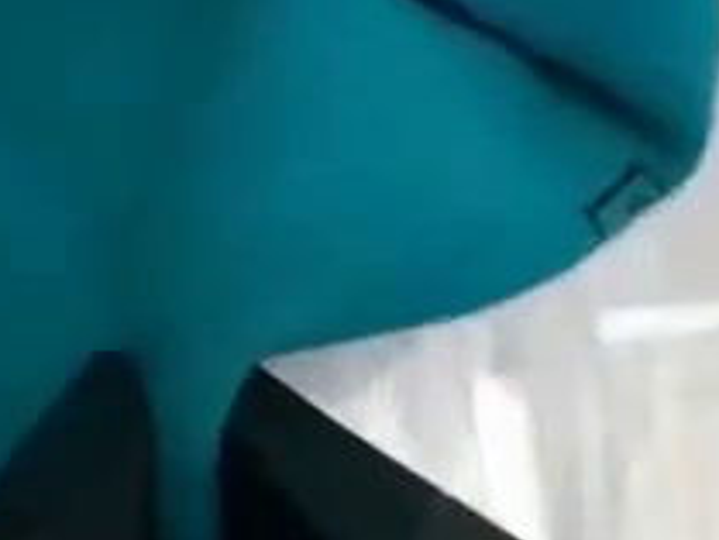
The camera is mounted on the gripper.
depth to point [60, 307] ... 11.2 centimeters
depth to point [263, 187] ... 10.7 centimeters
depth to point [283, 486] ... 7.8 centimeters
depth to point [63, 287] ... 11.2 centimeters
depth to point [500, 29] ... 12.5 centimeters
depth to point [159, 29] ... 11.0 centimeters
